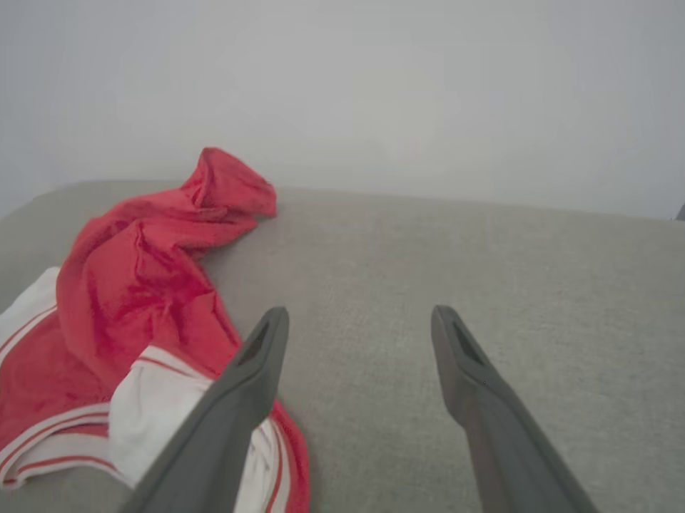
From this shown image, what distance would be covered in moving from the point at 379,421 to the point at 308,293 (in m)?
0.12

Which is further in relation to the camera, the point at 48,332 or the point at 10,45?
the point at 10,45

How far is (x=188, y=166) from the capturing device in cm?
67.0

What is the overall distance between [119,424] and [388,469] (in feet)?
0.50

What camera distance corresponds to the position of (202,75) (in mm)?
546

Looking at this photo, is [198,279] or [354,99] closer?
[198,279]

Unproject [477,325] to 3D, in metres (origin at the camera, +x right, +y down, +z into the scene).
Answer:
(0.098, 0.051, 0.255)

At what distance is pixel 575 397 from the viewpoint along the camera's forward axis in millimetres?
209

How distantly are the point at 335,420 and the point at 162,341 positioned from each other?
0.13 meters

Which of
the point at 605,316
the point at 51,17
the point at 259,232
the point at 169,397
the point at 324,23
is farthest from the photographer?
the point at 51,17

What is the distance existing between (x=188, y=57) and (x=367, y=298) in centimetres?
48.9

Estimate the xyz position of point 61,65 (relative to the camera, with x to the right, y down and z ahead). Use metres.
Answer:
(-0.494, -0.336, 0.605)

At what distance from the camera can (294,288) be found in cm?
30.4

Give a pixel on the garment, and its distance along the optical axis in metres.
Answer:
[132, 284], 0.263 metres

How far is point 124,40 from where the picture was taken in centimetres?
54.2

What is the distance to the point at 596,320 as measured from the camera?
9.74 inches

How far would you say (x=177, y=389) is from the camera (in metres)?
0.21

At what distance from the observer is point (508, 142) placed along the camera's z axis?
479 mm
